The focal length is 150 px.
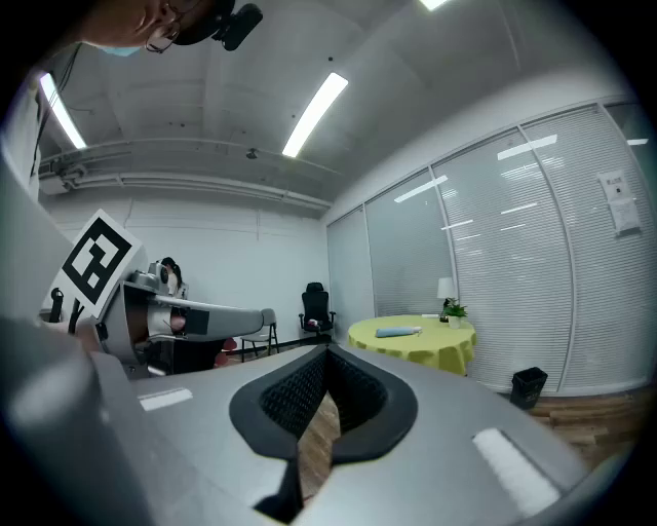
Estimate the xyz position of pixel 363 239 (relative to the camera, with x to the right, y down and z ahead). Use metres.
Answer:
(0.532, -0.381, 2.304)

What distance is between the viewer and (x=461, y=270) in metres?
1.203

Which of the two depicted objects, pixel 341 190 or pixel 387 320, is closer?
pixel 387 320

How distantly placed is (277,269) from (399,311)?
6.968 feet

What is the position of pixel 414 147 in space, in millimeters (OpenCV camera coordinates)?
(1078, -1487, 1536)

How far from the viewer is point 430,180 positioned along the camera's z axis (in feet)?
4.692

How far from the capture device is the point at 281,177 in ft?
9.285

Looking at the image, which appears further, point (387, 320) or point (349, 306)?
point (349, 306)

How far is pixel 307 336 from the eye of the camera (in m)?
2.820

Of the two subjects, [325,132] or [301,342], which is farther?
[301,342]

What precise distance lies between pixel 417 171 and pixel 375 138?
43.04 inches

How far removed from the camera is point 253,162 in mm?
2348

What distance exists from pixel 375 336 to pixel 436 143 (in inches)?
83.67

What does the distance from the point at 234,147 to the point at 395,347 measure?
328.6 centimetres

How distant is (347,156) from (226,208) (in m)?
2.465

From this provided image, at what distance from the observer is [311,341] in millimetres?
2700

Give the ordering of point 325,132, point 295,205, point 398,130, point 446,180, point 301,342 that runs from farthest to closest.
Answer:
point 295,205
point 301,342
point 325,132
point 398,130
point 446,180

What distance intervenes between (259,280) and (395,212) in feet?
7.867

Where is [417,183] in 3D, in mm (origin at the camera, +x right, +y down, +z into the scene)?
(1049, -970, 1572)

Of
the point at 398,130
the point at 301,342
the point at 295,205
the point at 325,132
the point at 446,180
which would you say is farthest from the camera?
the point at 295,205

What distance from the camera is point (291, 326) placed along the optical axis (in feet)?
8.899

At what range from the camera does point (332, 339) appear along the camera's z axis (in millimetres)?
2831

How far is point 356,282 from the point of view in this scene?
95.12 inches
